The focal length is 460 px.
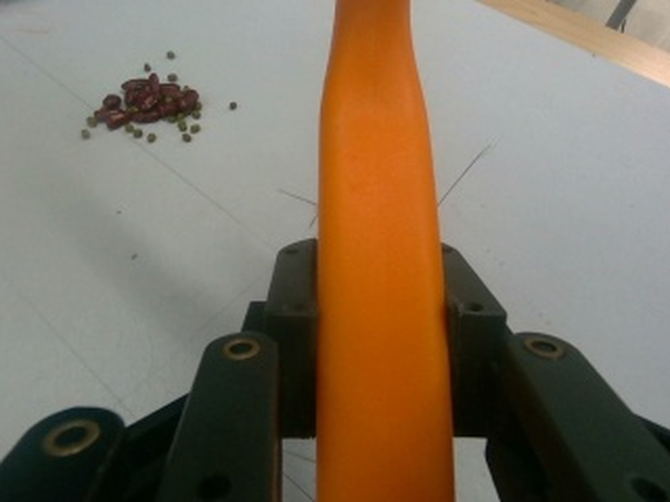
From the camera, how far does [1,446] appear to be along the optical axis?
160mm

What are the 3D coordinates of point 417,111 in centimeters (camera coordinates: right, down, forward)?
(1.8, -3.0, 9.8)

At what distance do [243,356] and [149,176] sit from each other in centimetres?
19.6

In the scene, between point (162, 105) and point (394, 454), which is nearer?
point (394, 454)

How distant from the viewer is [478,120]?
0.293 metres

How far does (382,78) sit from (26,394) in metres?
0.174

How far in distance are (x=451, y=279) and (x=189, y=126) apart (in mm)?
218

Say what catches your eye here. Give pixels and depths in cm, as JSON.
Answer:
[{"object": "handle", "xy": [373, 157], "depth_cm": 9.3}]

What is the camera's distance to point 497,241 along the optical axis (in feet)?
0.784

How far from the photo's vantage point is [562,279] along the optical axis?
230 mm

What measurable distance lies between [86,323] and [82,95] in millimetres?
153

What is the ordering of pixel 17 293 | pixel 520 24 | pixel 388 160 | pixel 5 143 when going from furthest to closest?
1. pixel 520 24
2. pixel 5 143
3. pixel 17 293
4. pixel 388 160

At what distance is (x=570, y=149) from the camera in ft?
0.938

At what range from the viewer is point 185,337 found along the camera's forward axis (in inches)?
7.53

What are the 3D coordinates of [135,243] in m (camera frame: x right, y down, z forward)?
(-0.095, -0.003, 0.214)

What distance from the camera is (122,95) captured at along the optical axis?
27.0 cm

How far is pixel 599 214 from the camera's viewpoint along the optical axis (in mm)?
258

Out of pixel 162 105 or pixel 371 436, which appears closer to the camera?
pixel 371 436
